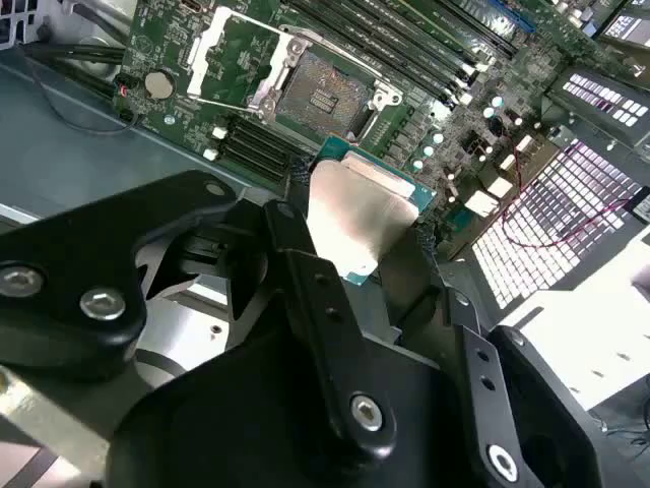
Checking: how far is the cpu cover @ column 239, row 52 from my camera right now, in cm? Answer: Estimated at 29 cm.
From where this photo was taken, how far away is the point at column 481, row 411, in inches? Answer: I'd estimate 3 in.
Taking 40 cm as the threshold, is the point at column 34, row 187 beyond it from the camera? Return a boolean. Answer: false
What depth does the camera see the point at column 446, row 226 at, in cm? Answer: Estimated at 37 cm.
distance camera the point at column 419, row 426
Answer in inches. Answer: Around 3 in.
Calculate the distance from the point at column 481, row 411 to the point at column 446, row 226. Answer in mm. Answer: It comes to 309 mm.
